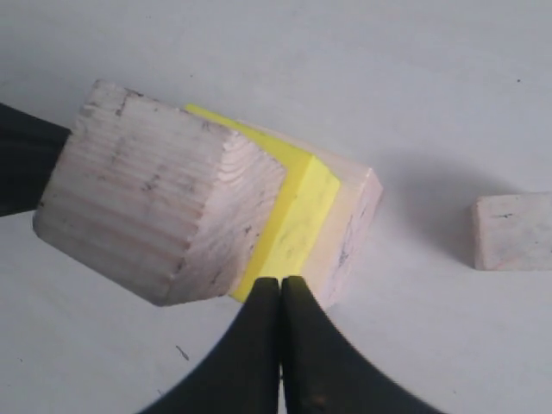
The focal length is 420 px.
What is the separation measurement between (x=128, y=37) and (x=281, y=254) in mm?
293

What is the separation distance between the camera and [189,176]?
0.352 feet

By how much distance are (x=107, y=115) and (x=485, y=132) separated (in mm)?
229

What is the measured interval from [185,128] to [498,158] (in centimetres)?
21.8

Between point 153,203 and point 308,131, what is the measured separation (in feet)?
0.677

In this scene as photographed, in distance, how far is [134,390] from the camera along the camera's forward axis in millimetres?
317

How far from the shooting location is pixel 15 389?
353mm

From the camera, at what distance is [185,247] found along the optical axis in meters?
0.106

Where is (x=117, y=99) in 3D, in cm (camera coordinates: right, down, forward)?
(-4.4, -2.5, 11.9)

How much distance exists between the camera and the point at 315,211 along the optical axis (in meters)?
0.179

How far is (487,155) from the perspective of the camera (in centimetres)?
26.2

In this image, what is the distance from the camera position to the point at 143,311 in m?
0.325

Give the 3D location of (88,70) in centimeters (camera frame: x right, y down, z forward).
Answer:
(-16.6, -10.7, 38.2)

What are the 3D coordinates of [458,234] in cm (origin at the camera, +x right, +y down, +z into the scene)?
(11.2, 2.7, 26.0)

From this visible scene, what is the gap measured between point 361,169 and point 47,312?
0.970ft

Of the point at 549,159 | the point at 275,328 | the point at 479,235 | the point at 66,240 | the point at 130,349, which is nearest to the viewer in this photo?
the point at 275,328

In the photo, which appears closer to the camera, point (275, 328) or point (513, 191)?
point (275, 328)

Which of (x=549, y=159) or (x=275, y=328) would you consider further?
(x=549, y=159)

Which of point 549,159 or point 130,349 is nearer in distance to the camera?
point 549,159

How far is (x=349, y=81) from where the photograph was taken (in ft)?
0.980

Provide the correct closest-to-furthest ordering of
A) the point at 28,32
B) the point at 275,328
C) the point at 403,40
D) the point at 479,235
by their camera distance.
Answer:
the point at 275,328 < the point at 479,235 < the point at 403,40 < the point at 28,32

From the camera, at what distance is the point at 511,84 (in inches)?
10.37

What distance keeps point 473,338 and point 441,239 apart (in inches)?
2.32
